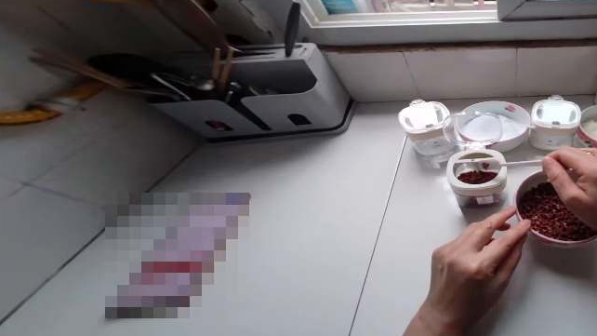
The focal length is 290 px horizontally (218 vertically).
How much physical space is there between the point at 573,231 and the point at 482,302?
128mm

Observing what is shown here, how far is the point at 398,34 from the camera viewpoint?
46.6 centimetres

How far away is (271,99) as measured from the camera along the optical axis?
0.551m

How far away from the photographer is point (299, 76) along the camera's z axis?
1.701 feet

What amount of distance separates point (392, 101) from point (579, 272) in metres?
0.508

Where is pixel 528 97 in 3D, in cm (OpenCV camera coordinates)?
(37.0, -15.6, 45.2)

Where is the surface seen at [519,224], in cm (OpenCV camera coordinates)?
(20.0, 9.8, 28.3)

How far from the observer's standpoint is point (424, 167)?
46.8 centimetres

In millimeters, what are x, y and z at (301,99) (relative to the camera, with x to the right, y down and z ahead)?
(-13, -136, 541)

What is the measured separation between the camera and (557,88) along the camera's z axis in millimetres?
415

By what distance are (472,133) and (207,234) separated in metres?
0.382

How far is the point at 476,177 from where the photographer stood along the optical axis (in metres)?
0.386

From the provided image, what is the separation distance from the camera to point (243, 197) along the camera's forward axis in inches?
22.71

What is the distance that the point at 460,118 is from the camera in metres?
0.444

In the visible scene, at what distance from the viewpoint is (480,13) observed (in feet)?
1.275

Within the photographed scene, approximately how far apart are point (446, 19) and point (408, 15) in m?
0.070
